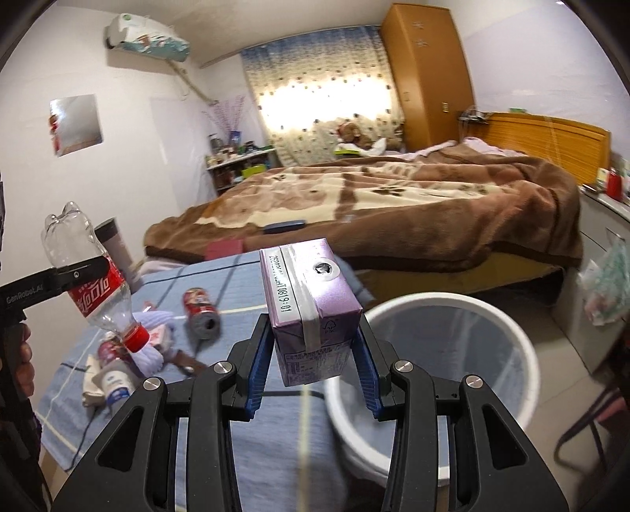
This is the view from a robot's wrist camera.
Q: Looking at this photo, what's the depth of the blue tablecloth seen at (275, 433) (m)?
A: Roughly 0.187 m
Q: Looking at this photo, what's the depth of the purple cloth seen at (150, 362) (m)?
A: Roughly 0.252 m
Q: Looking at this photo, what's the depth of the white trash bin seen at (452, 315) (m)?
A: Roughly 0.288 m
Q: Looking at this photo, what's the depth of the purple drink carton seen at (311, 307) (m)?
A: Roughly 0.094 m
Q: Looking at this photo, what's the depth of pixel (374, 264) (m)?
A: Roughly 0.631 m
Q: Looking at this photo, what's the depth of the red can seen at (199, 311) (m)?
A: Roughly 0.312 m
